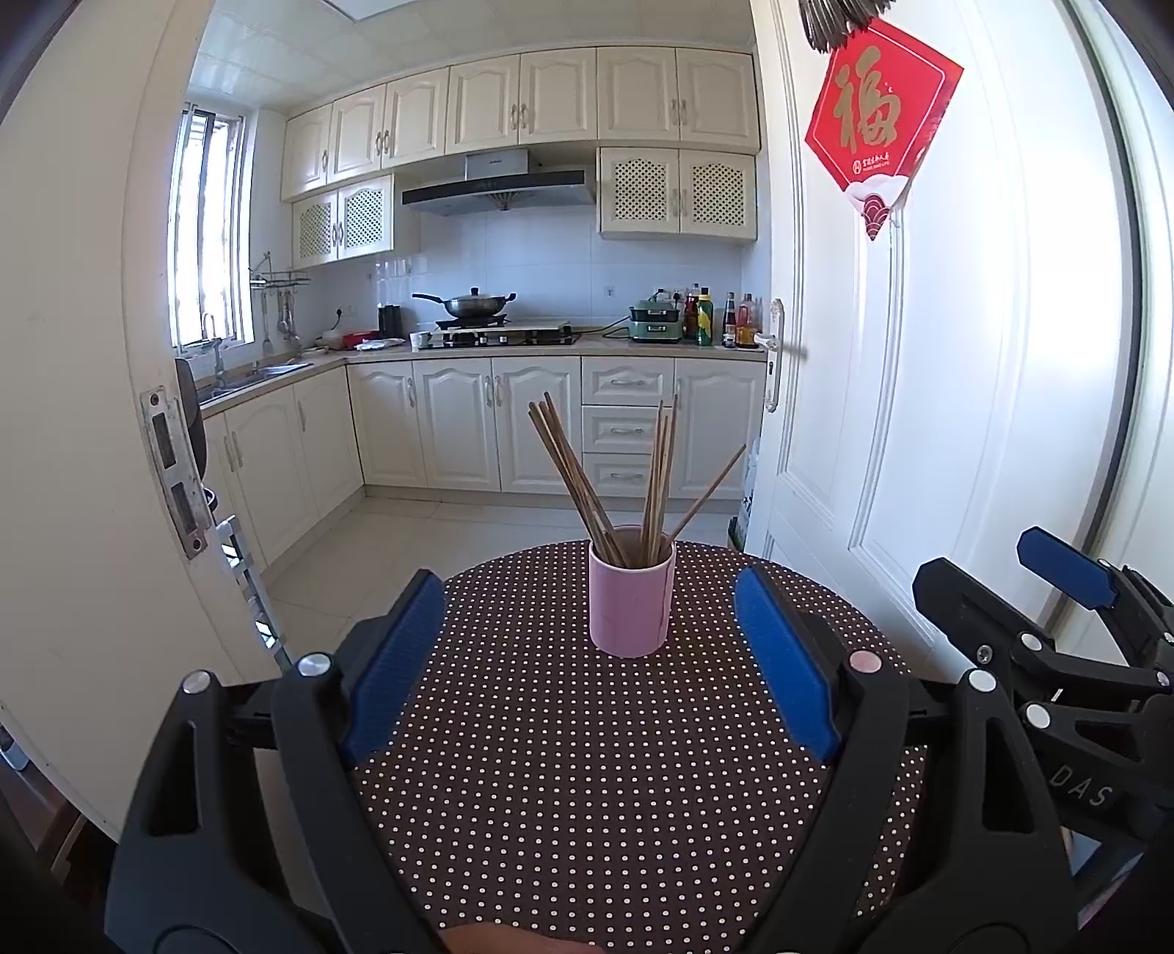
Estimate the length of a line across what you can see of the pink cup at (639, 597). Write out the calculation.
Physical size ≈ 7.5 cm
Edge pixels: (588, 597), (671, 597)
Size in the image = 671 - 588 = 83 px
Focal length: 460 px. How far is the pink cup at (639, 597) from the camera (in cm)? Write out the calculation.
Distance from the camera = focal length * physical size / size in the image = 460 * 7.5 / 83 = 41.6 cm
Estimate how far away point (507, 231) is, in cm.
216.9
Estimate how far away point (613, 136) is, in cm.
164.9
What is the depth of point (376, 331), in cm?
234.9
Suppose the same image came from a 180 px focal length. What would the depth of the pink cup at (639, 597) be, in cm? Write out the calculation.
Distance from the camera = focal length * physical size / size in the image = 180 * 7.5 / 83 = 16.3 cm
